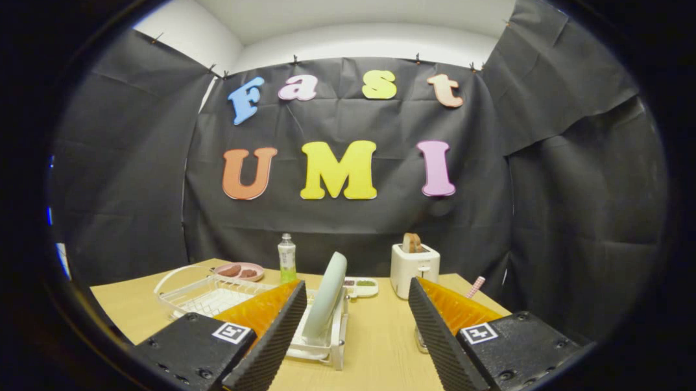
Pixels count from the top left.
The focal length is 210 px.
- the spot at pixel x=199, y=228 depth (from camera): 92.3 centimetres.
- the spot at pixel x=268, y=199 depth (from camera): 94.7 centimetres.
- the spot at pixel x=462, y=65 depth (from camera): 97.4 centimetres.
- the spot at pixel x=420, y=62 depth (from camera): 100.3 centimetres.
